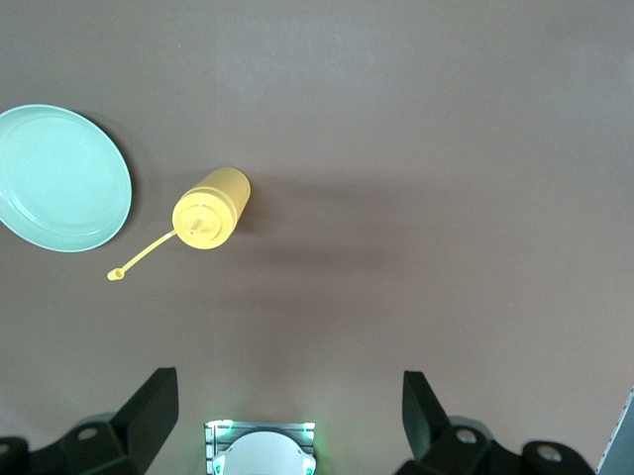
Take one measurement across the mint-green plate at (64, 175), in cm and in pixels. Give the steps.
Physical size ≈ 19.6 cm
Edges: (65, 110), (65, 251)
Size in pixels = 251 - 110 = 141 px
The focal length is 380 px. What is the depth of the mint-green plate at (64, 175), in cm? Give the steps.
Depth = focal length · physical size / size in pixels = 380 · 19.6 / 141 = 52.8 cm
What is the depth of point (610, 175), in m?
0.559
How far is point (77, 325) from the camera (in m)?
0.608
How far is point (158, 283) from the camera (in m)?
0.590
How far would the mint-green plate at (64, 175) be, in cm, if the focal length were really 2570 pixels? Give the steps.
Depth = focal length · physical size / size in pixels = 2570 · 19.6 / 141 = 357.2 cm
